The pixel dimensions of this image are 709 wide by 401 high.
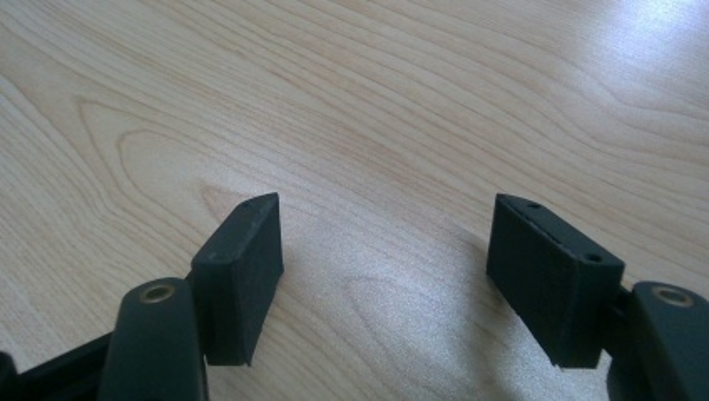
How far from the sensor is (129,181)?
0.122 meters

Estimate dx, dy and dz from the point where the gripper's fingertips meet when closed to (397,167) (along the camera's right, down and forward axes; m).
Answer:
(0.006, -0.020, 0.013)

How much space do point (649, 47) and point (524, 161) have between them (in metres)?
0.091

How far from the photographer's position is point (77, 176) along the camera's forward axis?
0.123 metres

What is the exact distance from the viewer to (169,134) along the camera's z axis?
132 millimetres

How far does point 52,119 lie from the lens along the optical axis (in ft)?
0.447

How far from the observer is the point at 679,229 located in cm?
11.3

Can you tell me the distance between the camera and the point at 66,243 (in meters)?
0.111

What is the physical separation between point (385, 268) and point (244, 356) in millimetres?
51

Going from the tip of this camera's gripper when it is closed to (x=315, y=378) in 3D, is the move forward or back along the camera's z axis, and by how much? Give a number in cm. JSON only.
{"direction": "back", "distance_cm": 2.0}

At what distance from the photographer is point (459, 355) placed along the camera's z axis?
9.5 cm

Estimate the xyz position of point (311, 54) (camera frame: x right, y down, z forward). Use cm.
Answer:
(-1.7, -6.3, 15.4)

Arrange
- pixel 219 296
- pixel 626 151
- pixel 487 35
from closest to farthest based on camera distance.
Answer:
1. pixel 219 296
2. pixel 626 151
3. pixel 487 35

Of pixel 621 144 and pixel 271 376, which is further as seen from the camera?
pixel 621 144

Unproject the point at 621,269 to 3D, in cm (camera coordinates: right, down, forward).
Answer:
(4.7, 1.2, 6.3)

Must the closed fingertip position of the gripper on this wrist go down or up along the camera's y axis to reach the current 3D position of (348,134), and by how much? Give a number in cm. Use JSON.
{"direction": "up", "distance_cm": 3.3}

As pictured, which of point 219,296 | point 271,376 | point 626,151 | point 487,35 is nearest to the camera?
point 219,296

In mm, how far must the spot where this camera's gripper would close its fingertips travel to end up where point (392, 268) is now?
13

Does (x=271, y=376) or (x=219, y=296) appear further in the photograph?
(x=271, y=376)

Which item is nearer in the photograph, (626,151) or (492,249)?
(492,249)

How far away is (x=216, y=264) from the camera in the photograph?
6.1cm

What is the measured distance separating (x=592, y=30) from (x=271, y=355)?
187 millimetres

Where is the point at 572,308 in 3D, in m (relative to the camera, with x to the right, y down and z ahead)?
(0.040, 0.020, 0.066)

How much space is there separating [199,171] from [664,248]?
15.0 cm

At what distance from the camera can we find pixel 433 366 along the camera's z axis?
9.4cm

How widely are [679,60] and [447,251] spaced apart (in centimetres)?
13.8

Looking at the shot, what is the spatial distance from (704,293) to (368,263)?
9.6 centimetres
